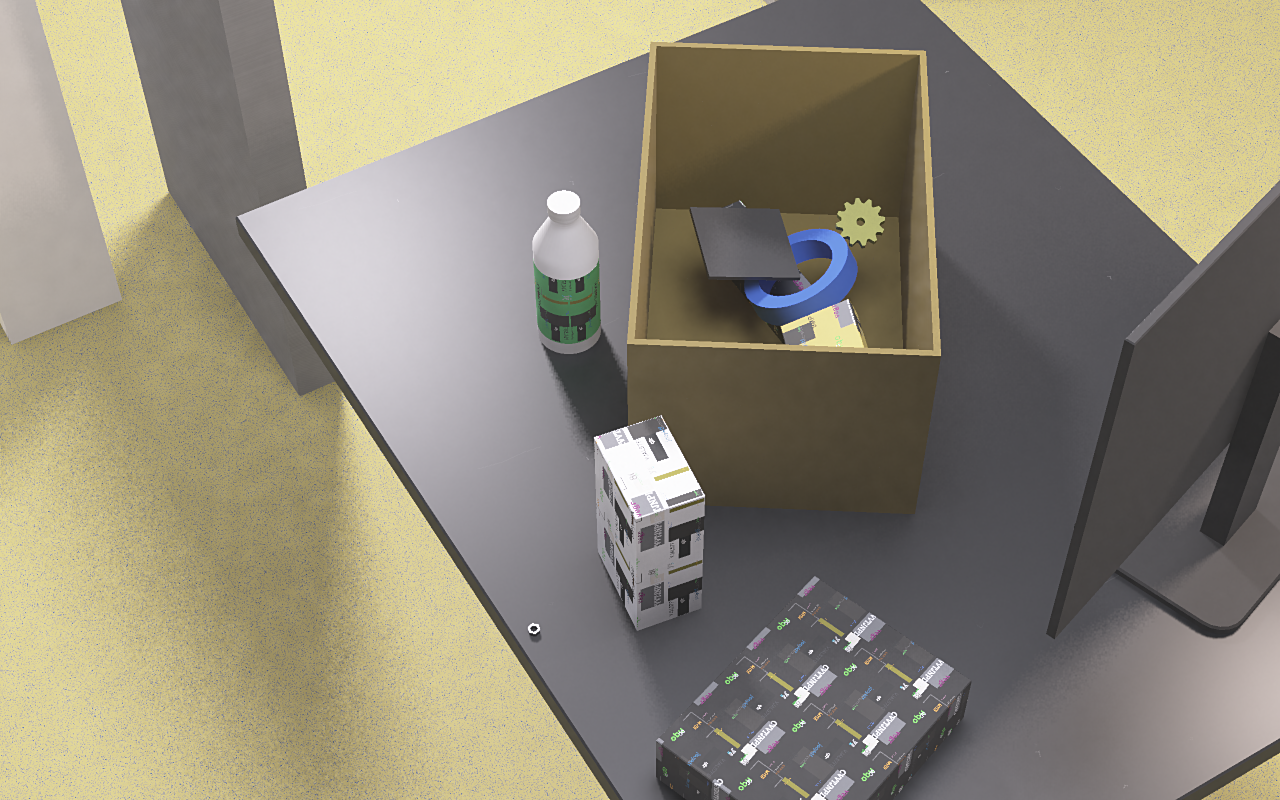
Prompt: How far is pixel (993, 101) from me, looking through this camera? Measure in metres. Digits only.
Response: 2.24

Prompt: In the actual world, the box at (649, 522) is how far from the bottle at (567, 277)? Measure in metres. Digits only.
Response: 0.33

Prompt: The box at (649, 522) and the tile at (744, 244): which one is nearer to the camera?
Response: box

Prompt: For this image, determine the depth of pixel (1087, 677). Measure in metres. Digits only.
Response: 1.78

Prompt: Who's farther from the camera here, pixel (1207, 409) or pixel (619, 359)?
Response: pixel (619, 359)

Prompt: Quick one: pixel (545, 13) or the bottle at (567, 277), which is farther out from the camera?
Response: pixel (545, 13)

